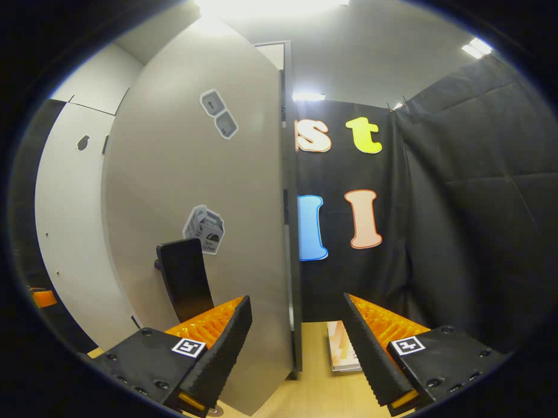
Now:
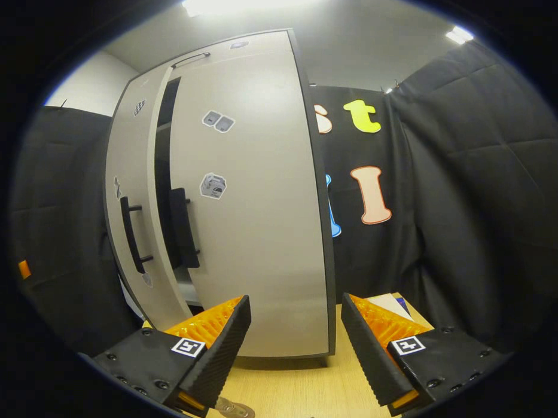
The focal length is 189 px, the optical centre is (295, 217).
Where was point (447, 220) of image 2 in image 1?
[438, 250]
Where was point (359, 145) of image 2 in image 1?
[357, 166]
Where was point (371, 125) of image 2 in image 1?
[371, 146]
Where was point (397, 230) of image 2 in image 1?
[387, 256]
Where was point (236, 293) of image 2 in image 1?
hidden
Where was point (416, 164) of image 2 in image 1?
[414, 188]
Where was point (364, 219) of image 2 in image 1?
[354, 243]
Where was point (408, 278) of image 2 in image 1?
[393, 302]
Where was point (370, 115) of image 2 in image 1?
[372, 134]
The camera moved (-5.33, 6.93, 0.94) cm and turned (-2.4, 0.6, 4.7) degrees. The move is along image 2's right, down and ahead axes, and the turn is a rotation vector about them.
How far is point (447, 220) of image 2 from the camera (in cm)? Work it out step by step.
Match in image 1: (438, 250)
Lens distortion: too large to triangulate
Estimated depth ≈ 65.2 cm
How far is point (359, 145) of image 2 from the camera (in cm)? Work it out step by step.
Match in image 1: (357, 166)
Lens distortion: too large to triangulate
Estimated depth ≈ 88.7 cm
